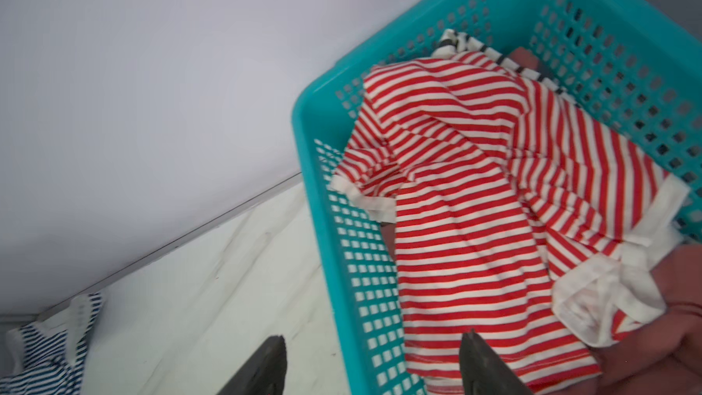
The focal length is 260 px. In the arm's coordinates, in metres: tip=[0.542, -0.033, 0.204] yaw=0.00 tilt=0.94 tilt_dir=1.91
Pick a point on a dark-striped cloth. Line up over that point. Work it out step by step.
Dark-striped cloth: pixel (465, 45)
Going straight down, the gripper lands at: (437, 334)
Error right in the picture ≈ 0.052 m
Error up in the picture ≈ 0.216 m
Picture right, in the arm's axes = (cos(yaw), sin(yaw)) = (cos(0.00), sin(0.00)) = (1.000, 0.000)
Picture up, in the arm's axes = (-sin(yaw), cos(yaw)) = (0.000, 1.000)
Move = error right × picture right + error up × picture up = 0.052 × (1.000, 0.000) + 0.216 × (0.000, 1.000) = (0.052, 0.216) m
Goal = tip + move = (0.542, -0.033) + (0.052, 0.216) = (0.594, 0.183) m
Distance to move = √(0.052² + 0.216²) = 0.222 m
Lined up already (within 0.02 m)? 0.222 ≥ 0.02, so no
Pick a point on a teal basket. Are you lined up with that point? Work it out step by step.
Teal basket: pixel (320, 174)
Going straight down, the gripper lands at: (437, 334)
Error right in the picture ≈ -0.084 m
Error up in the picture ≈ 0.122 m
Picture right, in the arm's axes = (cos(yaw), sin(yaw)) = (cos(0.00), sin(0.00)) = (1.000, 0.000)
Picture up, in the arm's axes = (-sin(yaw), cos(yaw)) = (0.000, 1.000)
Move = error right × picture right + error up × picture up = -0.084 × (1.000, 0.000) + 0.122 × (0.000, 1.000) = (-0.084, 0.122) m
Goal = tip + move = (0.542, -0.033) + (-0.084, 0.122) = (0.458, 0.089) m
Distance to move = √((-0.084)² + 0.122²) = 0.148 m
Lined up (within 0.02 m)? 0.148 ≥ 0.02, so no
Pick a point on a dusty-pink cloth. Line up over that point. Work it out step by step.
Dusty-pink cloth: pixel (668, 335)
Going straight down, the gripper lands at: (437, 334)
Error right in the picture ≈ 0.135 m
Error up in the picture ≈ 0.002 m
Picture right, in the arm's axes = (cos(yaw), sin(yaw)) = (cos(0.00), sin(0.00)) = (1.000, 0.000)
Picture up, in the arm's axes = (-sin(yaw), cos(yaw)) = (0.000, 1.000)
Move = error right × picture right + error up × picture up = 0.135 × (1.000, 0.000) + 0.002 × (0.000, 1.000) = (0.135, 0.002) m
Goal = tip + move = (0.542, -0.033) + (0.135, 0.002) = (0.677, -0.031) m
Distance to move = √(0.135² + 0.002²) = 0.135 m
Lined up already (within 0.02 m)? 0.135 ≥ 0.02, so no
